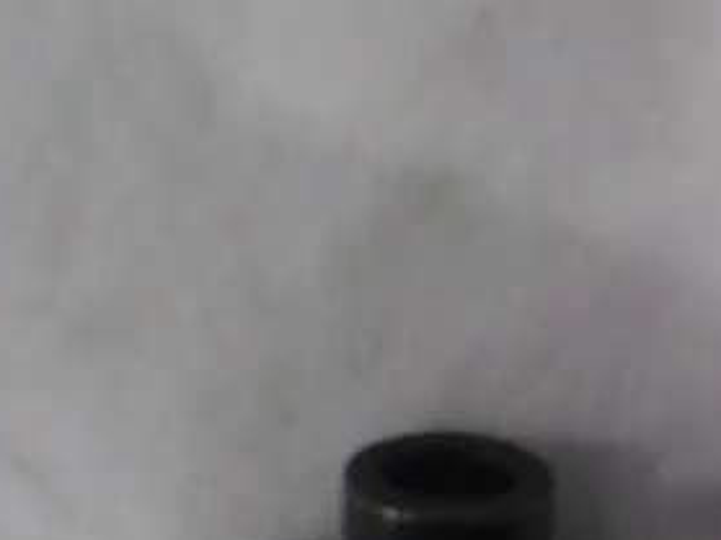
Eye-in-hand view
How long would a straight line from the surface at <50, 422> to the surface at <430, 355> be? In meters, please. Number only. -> 0.034
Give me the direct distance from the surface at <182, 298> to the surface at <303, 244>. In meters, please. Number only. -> 0.012
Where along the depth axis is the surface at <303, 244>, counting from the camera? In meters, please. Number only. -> 0.107
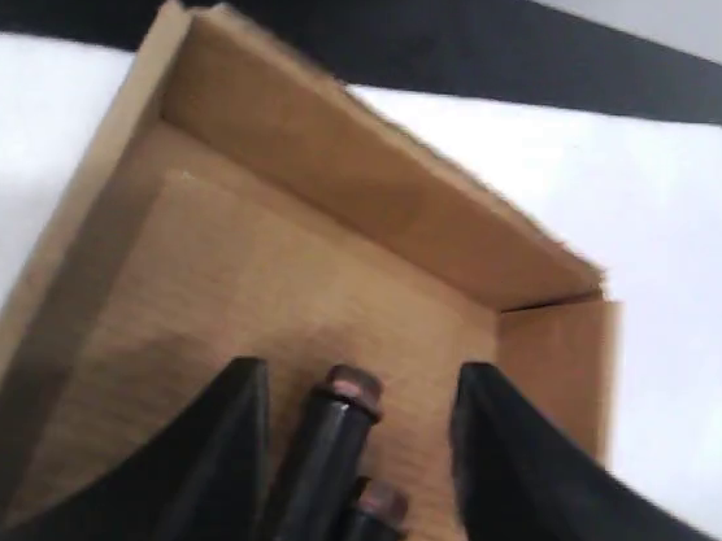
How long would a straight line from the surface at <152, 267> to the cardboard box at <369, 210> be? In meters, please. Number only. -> 0.063
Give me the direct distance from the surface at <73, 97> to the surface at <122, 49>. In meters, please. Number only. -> 0.021
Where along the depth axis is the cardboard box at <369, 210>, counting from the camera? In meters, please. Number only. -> 0.184
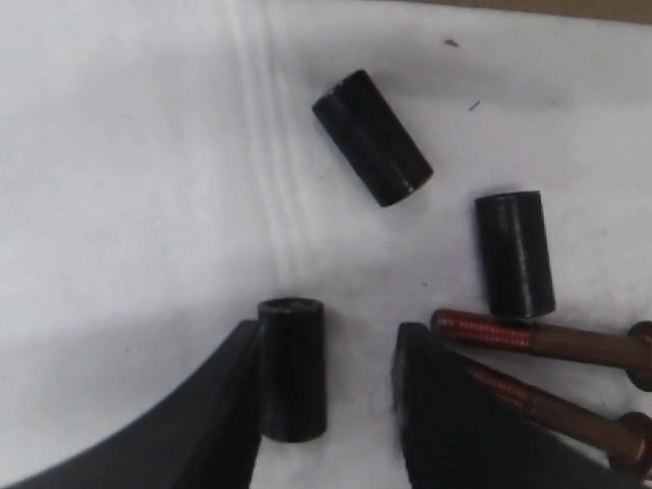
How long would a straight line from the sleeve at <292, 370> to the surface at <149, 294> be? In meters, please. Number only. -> 0.045
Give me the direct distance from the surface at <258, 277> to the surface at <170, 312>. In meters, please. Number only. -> 0.026
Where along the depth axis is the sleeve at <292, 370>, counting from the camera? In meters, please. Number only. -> 0.127
